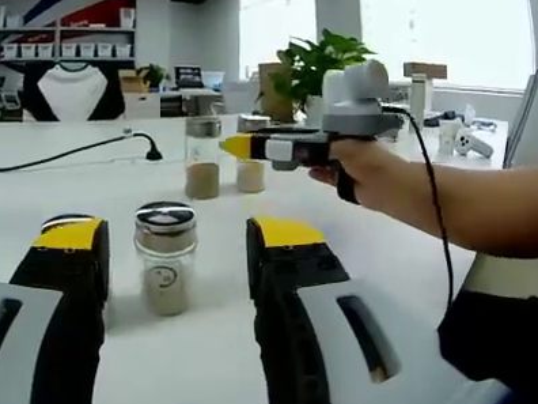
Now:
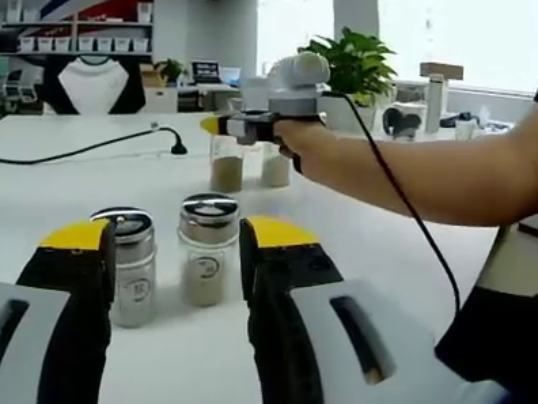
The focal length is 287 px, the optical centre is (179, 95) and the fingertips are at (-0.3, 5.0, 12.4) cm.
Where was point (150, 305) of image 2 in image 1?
[113, 312]
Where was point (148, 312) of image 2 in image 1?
[110, 319]
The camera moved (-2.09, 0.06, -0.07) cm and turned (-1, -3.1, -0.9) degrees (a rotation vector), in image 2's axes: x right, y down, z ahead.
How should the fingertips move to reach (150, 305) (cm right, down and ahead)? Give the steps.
Match in image 1: (113, 312)
Lens distortion: too large to triangulate
Depth by eye ≈ 16.8 cm
Right of the camera ≈ -2.2 cm
Down from the camera ≈ 15.3 cm
Offset = (right, down, depth) − fingertips = (-2.2, 15.3, 16.8) − (-0.3, 5.0, 12.4) = (-1.9, 10.3, 4.4) cm
Would the fingertips close on that exact spot? no
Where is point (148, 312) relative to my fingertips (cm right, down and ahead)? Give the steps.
Match in image 1: (110, 319)
Lens distortion: too large to triangulate
Depth by eye ≈ 16.8 cm
Right of the camera ≈ -2.3 cm
Down from the camera ≈ 16.1 cm
Offset = (right, down, depth) − fingertips = (-2.3, 16.1, 16.8) − (-0.3, 5.0, 12.4) = (-2.0, 11.1, 4.4) cm
Would the fingertips close on that exact spot? no
